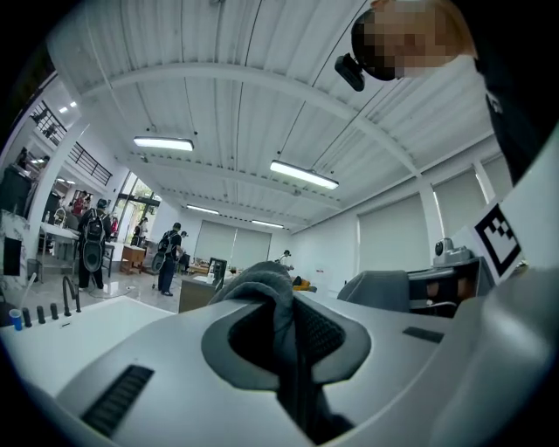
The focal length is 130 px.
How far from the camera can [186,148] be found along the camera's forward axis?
159.1 centimetres

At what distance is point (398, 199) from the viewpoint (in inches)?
81.77

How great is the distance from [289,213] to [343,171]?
8.194ft

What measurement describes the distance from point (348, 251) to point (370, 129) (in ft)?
8.541

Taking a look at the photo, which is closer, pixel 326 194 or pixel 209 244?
pixel 326 194

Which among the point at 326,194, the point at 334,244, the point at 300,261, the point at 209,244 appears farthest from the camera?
the point at 300,261

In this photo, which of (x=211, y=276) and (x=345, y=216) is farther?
(x=345, y=216)

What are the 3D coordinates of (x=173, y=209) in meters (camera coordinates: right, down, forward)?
(-4.002, -0.579, 4.018)

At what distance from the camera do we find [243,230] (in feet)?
14.624

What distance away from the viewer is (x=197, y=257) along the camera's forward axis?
4040mm

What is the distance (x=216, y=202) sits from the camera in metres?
4.062

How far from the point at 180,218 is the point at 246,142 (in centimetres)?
391.9

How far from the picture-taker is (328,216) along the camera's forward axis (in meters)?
3.800

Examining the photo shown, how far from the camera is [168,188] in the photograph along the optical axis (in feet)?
11.536

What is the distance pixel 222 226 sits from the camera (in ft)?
14.253

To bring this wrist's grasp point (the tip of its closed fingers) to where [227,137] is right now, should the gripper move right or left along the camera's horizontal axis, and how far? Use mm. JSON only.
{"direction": "left", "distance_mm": 891}

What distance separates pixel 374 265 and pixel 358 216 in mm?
1260

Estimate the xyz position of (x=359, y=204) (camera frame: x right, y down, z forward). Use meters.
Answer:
(1.912, -0.505, 3.018)

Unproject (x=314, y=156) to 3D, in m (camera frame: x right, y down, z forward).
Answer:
(0.517, -1.135, 2.023)

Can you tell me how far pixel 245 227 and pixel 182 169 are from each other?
8.825 feet

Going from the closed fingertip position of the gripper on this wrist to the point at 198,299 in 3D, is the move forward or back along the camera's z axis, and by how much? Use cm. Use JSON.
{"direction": "forward", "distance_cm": 129.5}

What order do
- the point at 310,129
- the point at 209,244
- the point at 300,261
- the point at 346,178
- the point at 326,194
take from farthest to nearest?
the point at 300,261 → the point at 209,244 → the point at 326,194 → the point at 346,178 → the point at 310,129

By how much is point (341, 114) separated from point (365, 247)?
8.702ft

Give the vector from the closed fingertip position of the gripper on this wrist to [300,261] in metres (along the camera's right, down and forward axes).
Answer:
(0.638, 1.325, 4.729)

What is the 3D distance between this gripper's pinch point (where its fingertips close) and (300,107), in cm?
188.5

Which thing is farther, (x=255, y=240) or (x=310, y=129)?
(x=255, y=240)

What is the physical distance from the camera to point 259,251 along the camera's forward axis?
4.545m
